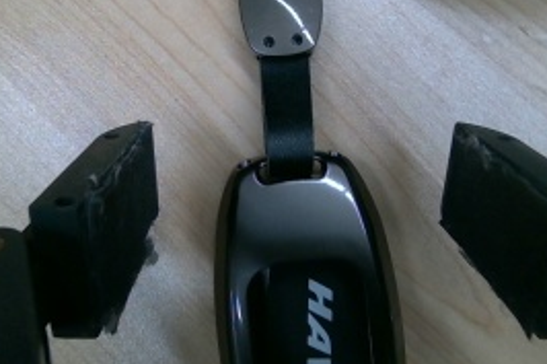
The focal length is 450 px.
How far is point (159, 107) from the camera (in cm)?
11.8
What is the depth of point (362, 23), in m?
0.118
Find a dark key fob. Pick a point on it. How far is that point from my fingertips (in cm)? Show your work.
Where the fingertips would meet: at (299, 161), depth: about 11.2 cm
Dark key fob: at (309, 323), depth: about 10.1 cm
Ahead = object depth - fingertip depth = 10.1 - 11.2 = -1.1 cm
Right of the fingertips: about 0.1 cm
Down from the fingertips: about 3.6 cm
Distance = sqrt(ahead^2 + right^2 + down^2) = sqrt((-1.1)^2 + 0.1^2 + 3.6^2) = 3.8 cm
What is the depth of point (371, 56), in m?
0.117
